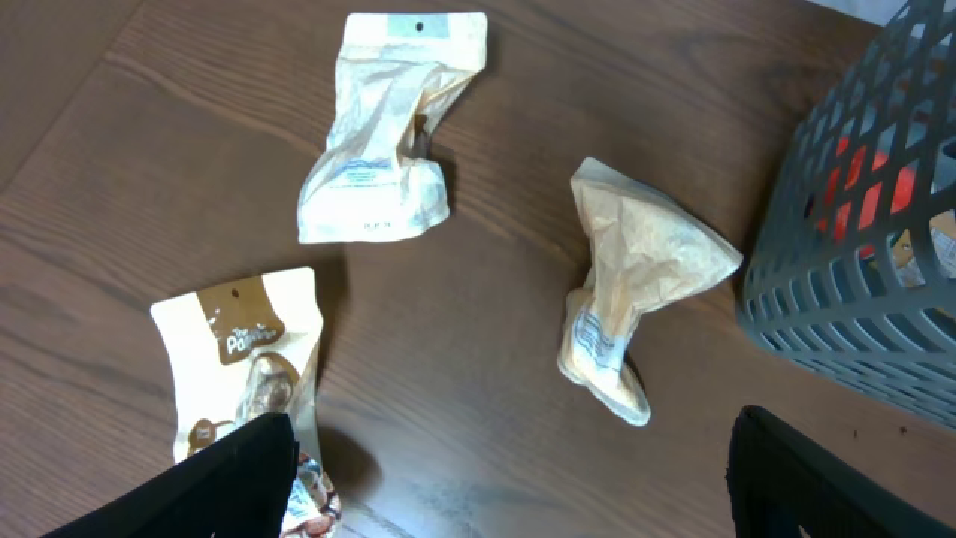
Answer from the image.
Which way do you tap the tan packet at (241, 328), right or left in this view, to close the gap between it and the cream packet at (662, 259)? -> right
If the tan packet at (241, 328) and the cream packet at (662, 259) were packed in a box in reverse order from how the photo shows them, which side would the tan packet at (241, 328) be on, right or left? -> right
